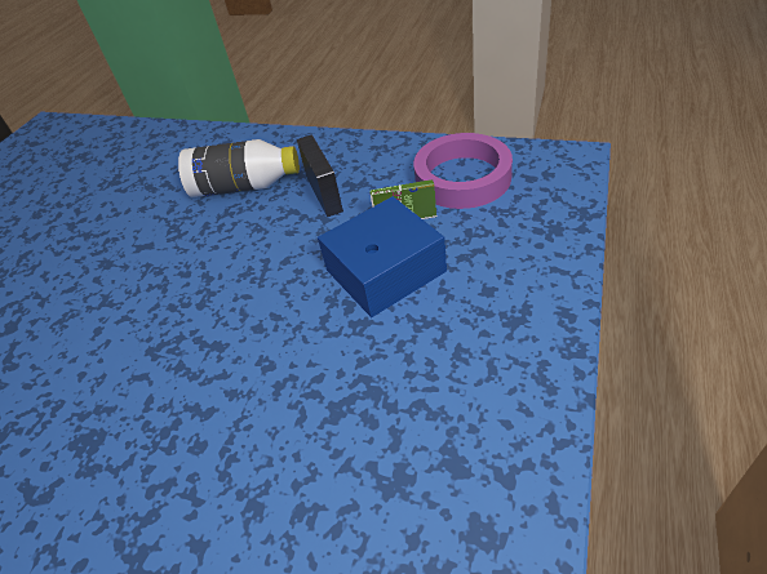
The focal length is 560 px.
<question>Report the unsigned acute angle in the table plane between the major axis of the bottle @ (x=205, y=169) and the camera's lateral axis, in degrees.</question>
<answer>2</answer>
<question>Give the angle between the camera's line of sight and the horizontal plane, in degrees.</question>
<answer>47</answer>
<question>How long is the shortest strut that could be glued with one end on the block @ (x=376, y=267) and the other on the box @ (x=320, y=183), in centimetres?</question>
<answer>6.2</answer>
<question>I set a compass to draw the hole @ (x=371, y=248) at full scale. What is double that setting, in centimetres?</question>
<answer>1.2</answer>
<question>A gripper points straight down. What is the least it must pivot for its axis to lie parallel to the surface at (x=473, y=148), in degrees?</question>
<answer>0</answer>
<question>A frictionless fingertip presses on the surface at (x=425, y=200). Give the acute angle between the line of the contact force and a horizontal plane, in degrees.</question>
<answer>0</answer>
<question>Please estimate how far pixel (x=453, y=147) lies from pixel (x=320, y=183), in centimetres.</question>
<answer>16.2</answer>
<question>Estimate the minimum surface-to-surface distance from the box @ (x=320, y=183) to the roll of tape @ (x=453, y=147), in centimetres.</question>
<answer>8.3</answer>
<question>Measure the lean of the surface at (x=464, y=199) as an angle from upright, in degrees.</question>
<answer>0</answer>
